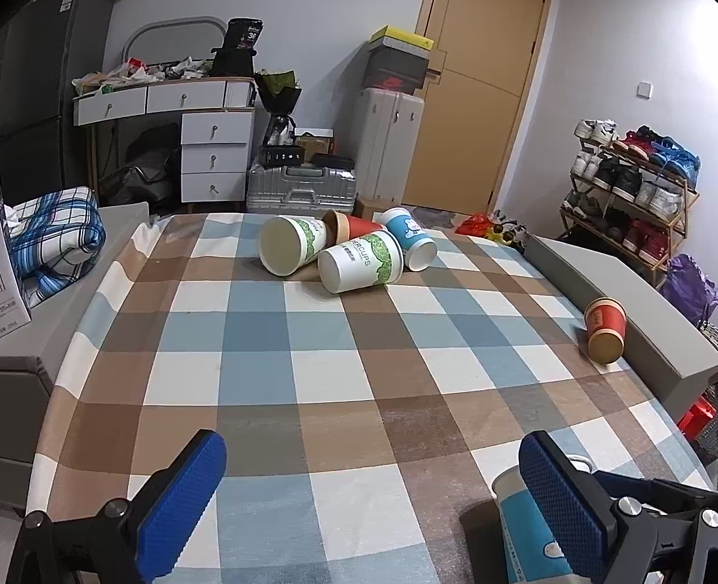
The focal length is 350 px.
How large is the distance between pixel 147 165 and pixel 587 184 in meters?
2.265

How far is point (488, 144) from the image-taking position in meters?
2.192

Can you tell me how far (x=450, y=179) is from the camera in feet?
7.524

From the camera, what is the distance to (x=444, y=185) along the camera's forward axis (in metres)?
2.313

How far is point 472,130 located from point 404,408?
232.9 cm

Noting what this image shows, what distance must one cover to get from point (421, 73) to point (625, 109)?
3.798ft

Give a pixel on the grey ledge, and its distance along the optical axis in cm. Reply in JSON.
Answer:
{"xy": [654, 312], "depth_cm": 47.4}

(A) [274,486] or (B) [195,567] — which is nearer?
(B) [195,567]

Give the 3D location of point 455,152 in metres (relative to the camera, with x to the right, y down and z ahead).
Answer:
(0.647, -0.977, 2.188)

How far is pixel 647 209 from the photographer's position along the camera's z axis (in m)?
1.045

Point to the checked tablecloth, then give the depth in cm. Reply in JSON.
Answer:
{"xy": [316, 346], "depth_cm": 32.0}

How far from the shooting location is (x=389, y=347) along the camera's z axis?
337 mm

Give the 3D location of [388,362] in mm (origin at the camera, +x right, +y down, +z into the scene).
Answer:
(28, 66, 318)

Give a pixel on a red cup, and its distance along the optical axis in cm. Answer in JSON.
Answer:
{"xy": [604, 330], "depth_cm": 37.0}

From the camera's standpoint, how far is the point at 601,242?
138.5 centimetres

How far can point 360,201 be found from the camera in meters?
1.656

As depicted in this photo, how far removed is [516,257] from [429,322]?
380 millimetres

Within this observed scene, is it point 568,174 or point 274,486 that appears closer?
point 274,486

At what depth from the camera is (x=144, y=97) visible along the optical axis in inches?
46.94

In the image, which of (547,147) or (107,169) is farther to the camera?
(547,147)
